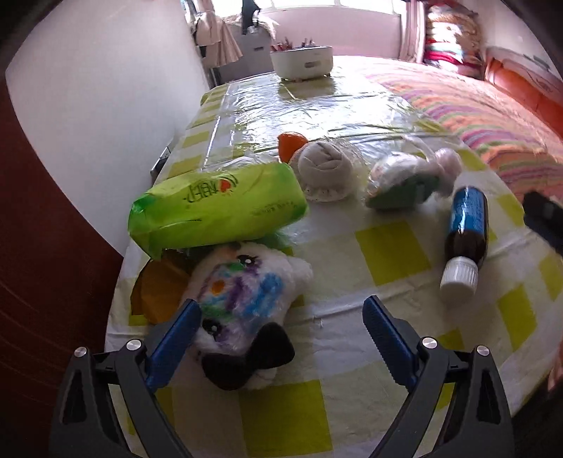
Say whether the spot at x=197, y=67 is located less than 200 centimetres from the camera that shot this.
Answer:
yes
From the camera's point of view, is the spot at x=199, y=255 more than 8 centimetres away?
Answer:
yes
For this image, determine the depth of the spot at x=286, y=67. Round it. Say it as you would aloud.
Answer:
fifty-three centimetres
